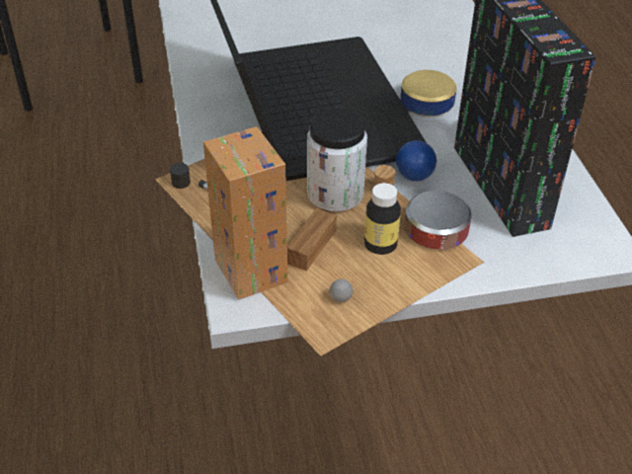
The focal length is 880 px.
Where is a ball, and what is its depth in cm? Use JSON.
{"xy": [416, 161], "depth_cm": 120.3}
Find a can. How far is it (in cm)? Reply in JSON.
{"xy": [437, 220], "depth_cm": 113.0}
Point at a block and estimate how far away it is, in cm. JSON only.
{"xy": [311, 239], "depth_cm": 111.1}
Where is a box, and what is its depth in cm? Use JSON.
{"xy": [521, 109], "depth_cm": 106.6}
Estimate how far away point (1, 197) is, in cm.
260.0
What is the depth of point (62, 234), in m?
2.48
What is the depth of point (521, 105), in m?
1.06
